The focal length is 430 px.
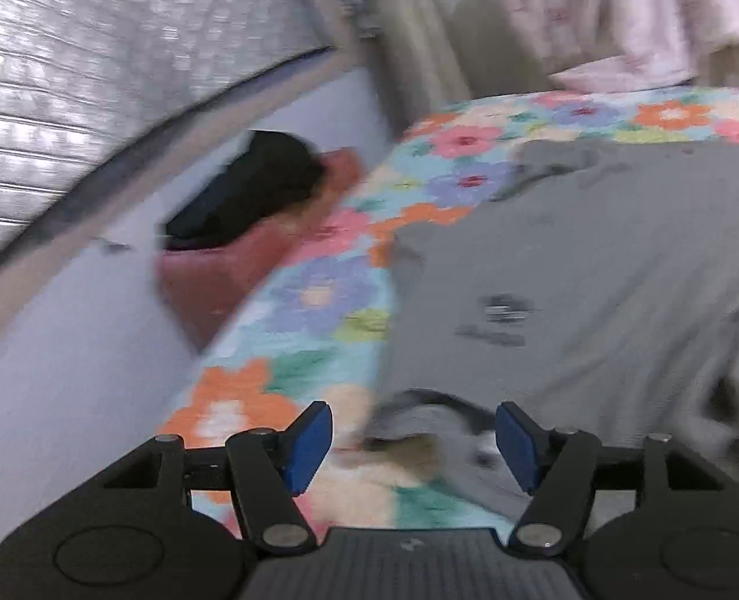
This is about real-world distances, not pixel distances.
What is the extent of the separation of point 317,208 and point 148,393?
1.741 feet

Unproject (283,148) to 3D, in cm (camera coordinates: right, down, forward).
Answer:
(-17.3, -29.6, 80.9)

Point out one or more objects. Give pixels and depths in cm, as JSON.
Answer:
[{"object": "flowered bedspread", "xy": [311, 294], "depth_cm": 57.3}, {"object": "dark garment", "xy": [253, 190], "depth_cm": 68.4}, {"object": "grey polo shirt", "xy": [606, 276], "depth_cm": 40.1}, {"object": "reddish cushion", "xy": [212, 276], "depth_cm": 67.0}]

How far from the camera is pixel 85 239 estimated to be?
704 mm

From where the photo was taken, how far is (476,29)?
139.2 centimetres

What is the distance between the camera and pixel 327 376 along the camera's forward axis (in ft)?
1.508

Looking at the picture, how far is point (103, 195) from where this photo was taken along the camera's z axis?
726 mm

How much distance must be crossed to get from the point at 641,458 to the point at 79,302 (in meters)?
0.882

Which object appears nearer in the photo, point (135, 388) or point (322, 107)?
point (135, 388)

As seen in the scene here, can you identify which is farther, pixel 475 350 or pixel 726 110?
pixel 726 110

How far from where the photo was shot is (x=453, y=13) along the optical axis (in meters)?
1.400

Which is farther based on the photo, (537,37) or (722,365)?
(537,37)

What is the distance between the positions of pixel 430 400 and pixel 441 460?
6.3 cm

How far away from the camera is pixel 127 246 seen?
78.5 centimetres

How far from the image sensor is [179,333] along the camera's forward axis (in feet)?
2.950

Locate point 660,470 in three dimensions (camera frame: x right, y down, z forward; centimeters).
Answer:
(5.5, 3.3, 6.5)

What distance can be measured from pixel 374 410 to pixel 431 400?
0.179ft

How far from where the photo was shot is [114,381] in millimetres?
764
